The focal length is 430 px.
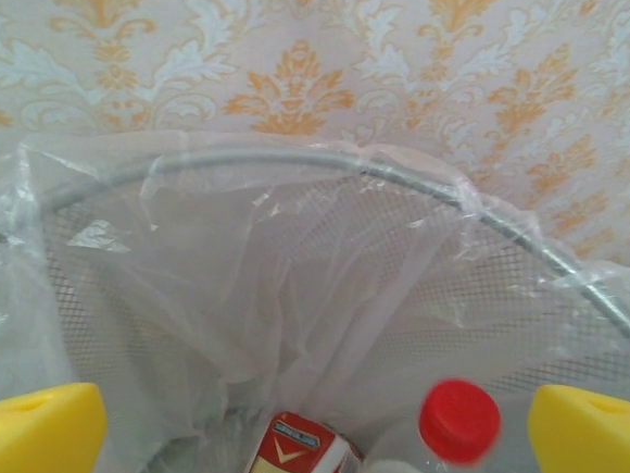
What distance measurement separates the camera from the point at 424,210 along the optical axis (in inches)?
7.01

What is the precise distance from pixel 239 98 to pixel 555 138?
211 millimetres

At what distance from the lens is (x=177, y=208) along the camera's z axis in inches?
6.50

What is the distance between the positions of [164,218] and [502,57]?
0.18 meters

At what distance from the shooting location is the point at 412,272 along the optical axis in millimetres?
197

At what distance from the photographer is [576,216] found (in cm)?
38.3

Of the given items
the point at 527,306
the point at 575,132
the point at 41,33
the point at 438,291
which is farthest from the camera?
the point at 575,132

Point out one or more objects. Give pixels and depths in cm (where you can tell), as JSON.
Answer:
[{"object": "bin", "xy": [294, 170], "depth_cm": 17.1}, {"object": "red-and-yellow labelled bottle", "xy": [294, 469]}, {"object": "red cap", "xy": [460, 419]}]

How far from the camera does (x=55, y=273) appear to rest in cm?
15.4

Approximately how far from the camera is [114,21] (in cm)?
14.7

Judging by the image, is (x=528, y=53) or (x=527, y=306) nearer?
(x=527, y=306)

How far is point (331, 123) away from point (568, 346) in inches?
5.54

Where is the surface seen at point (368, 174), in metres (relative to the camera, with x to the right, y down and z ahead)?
(0.022, -0.025, 0.176)

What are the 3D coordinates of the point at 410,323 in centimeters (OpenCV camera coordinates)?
(4.9, 4.5, 21.8)

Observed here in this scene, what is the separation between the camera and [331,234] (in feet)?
0.64

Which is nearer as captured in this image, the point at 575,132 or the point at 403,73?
the point at 403,73

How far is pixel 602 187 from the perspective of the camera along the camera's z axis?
1.161ft

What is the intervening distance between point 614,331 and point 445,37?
138 millimetres
